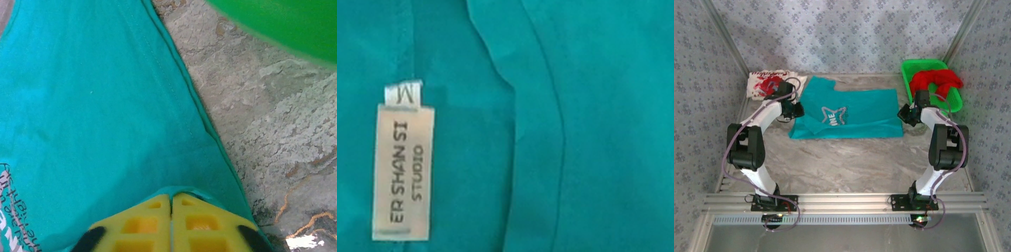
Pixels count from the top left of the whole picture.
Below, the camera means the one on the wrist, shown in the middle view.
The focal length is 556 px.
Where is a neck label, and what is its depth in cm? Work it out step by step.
Position in the image: (404, 162)
Endpoints: (400, 240), (406, 82)
Span in pixels = sqrt((406 - 400)^2 + (240 - 82)^2) = 158 px
Physical span: about 4.6 cm
Distance = focal length * physical span / span in pixels = 556 * 4.6 / 158 = 16.2 cm
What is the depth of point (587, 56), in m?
0.169
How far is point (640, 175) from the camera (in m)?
0.176
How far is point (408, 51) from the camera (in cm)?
15.8
